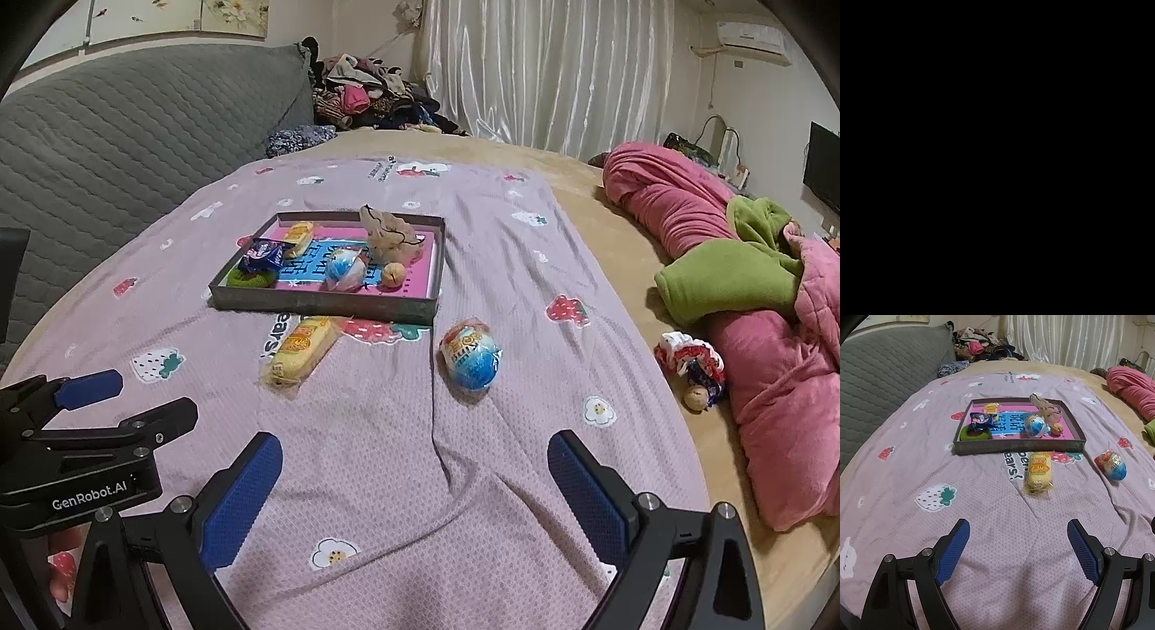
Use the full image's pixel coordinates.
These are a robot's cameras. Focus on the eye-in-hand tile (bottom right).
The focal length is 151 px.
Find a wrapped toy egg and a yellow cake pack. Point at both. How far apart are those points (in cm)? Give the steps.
Wrapped toy egg: at (1112, 464), depth ≈ 25.5 cm
Yellow cake pack: at (1038, 472), depth ≈ 24.7 cm
Difference in the image plane ≈ 15.2 cm
Depth difference = 25.5 - 24.7 = 0.8 cm
Distance = sqrt(difference in the image plane^2 + depth difference^2) = sqrt(15.2^2 + 0.8^2) = 15.2 cm
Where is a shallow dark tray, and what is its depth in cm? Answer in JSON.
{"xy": [1020, 446], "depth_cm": 32.0}
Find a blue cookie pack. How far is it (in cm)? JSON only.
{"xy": [981, 420], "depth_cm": 32.2}
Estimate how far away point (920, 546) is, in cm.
17.6
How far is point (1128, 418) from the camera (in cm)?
52.0
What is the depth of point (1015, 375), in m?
0.711
